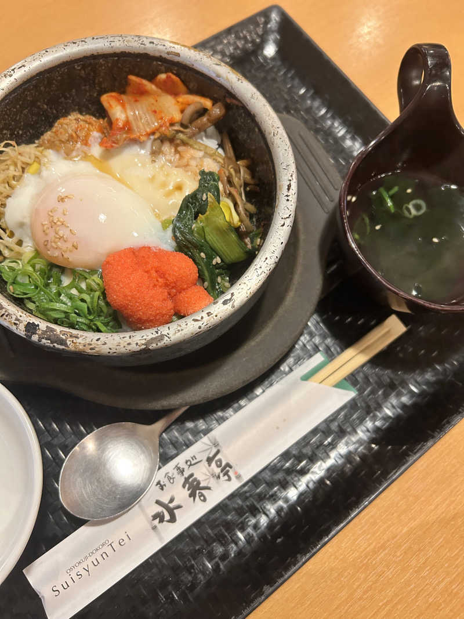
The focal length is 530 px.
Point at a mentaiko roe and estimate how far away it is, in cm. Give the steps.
Location: (152, 285)
Opposite edges: (102, 275), (211, 297)
Size in pixels = sqrt((211 - 102)^2 + (297 - 275)^2) = 111 px
Actual size: about 4.6 cm
Depth = focal length * actual size / size in pixels = 530 * 4.6 / 111 = 22.0 cm
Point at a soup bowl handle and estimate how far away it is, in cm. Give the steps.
Location: (425, 75)
Opposite edges: (401, 113), (434, 43)
Size in pixels = sqrt((434 - 401)^2 + (113 - 43)^2) = 77 px
Actual size: about 3.4 cm
Depth = focal length * actual size / size in pixels = 530 * 3.4 / 77 = 23.4 cm
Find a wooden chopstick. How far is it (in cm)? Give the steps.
Location: (360, 352)
Opposite edges: (312, 382), (401, 321)
Size in pixels = sqrt((401 - 312)^2 + (382 - 321)^2) = 108 px
Actual size: about 5.3 cm
Depth = focal length * actual size / size in pixels = 530 * 5.3 / 108 = 26.0 cm
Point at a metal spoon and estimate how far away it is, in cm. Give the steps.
Location: (112, 468)
Opposite edges: (67, 509), (185, 406)
Size in pixels = sqrt((185 - 67)^2 + (509 - 406)^2) = 157 px
Actual size: about 7.2 cm
Depth = focal length * actual size / size in pixels = 530 * 7.2 / 157 = 24.3 cm
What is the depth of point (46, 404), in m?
0.253
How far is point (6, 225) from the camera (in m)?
0.249
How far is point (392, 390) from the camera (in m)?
0.266
